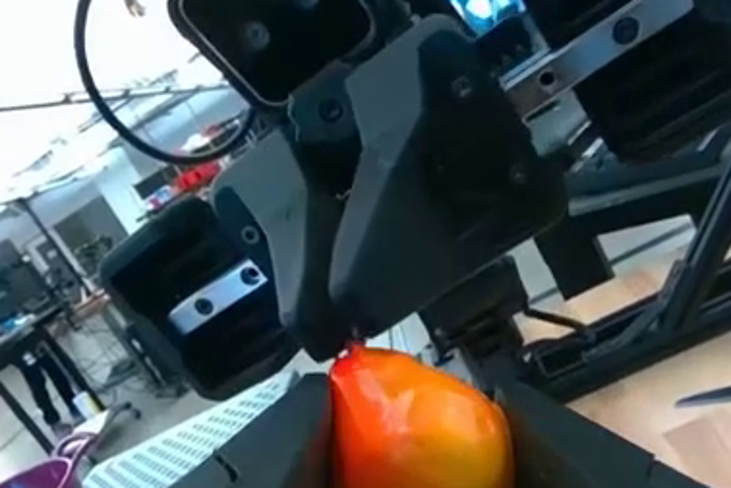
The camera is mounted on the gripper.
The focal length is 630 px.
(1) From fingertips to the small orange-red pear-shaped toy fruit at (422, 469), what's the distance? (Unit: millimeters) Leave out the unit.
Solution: 22
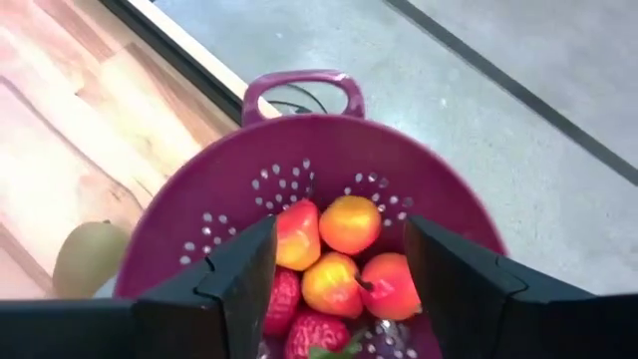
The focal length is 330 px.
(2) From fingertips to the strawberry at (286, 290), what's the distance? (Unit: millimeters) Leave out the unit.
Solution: 63
